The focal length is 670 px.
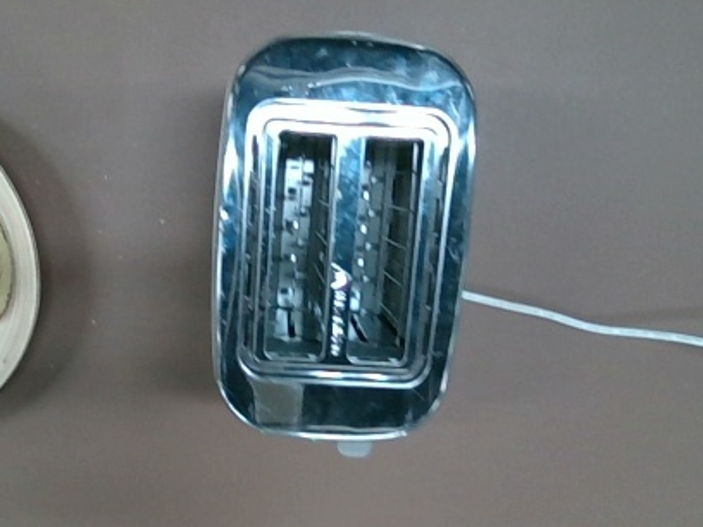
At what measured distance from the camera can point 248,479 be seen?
60.7cm

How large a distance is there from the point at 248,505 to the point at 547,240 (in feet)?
1.20

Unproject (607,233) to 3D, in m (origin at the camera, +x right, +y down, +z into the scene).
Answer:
(0.224, -0.026, 0.612)

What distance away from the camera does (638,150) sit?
0.61m

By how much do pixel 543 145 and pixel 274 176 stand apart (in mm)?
289

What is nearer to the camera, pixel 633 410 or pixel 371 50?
pixel 371 50

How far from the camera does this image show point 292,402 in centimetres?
41.2

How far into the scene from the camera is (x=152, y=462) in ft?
1.95

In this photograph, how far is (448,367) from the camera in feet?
1.41

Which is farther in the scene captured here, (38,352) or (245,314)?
(38,352)

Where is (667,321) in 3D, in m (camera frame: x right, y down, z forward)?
(0.286, 0.054, 0.628)

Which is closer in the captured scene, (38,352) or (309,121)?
(309,121)

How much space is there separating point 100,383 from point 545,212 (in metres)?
0.42

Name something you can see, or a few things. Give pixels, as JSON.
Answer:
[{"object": "white cable", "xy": [633, 333]}]

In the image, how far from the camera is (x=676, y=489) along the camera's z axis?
0.65m

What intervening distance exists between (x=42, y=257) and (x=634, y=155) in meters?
0.52

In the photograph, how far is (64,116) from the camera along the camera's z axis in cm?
55.2

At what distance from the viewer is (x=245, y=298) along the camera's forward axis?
407 mm
